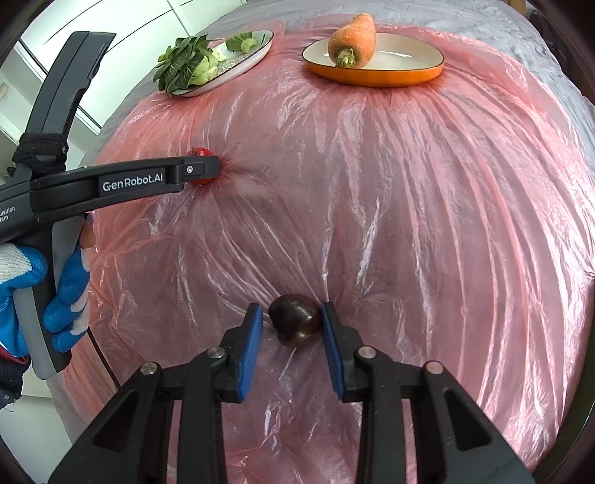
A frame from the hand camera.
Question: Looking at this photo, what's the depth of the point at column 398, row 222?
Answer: 11.1cm

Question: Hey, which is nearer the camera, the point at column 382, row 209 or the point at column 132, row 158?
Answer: The point at column 382, row 209

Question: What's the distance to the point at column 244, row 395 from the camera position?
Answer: 6.8cm

